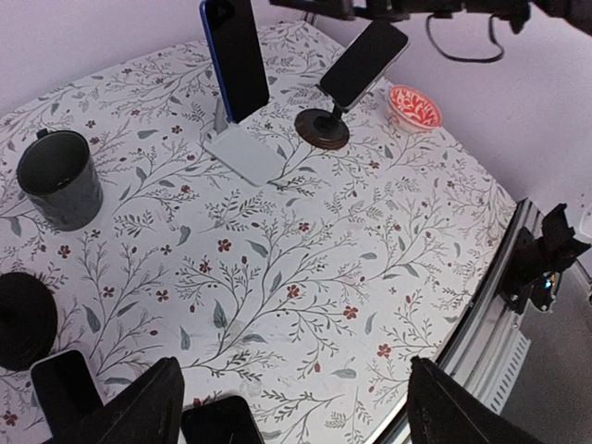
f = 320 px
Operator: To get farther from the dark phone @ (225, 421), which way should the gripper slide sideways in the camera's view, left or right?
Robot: Right
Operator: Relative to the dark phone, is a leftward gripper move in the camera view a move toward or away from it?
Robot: Toward
